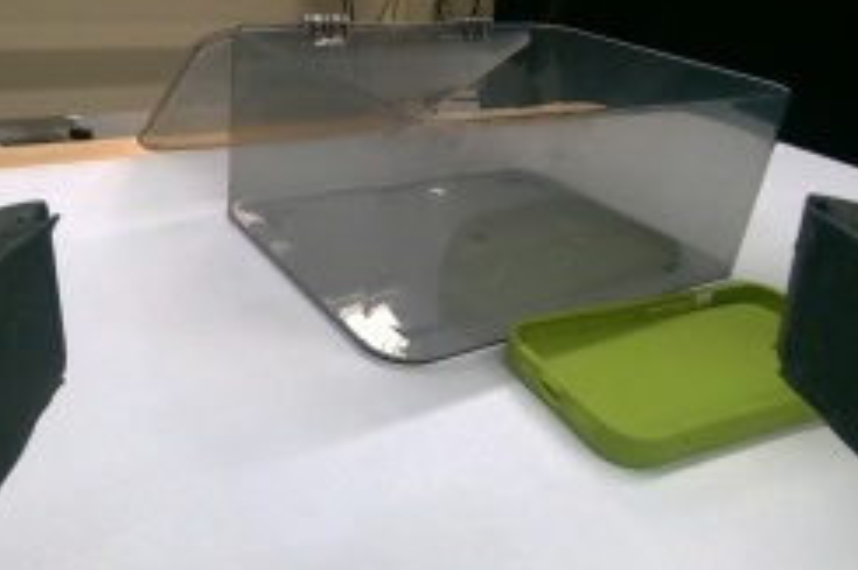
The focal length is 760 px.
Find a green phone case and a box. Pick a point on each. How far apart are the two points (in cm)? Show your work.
Green phone case: at (653, 368), depth ≈ 29.9 cm
Box: at (495, 173), depth ≈ 27.1 cm
Gap in the image plane ≈ 10.3 cm
Depth gap = 29.9 - 27.1 = 2.8 cm
Total distance = √(gap in the image plane² + depth gap²) = √(10.3² + 2.8²) = 10.7 cm
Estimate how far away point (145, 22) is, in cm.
148.4
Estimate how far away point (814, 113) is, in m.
1.085
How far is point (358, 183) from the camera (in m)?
0.279
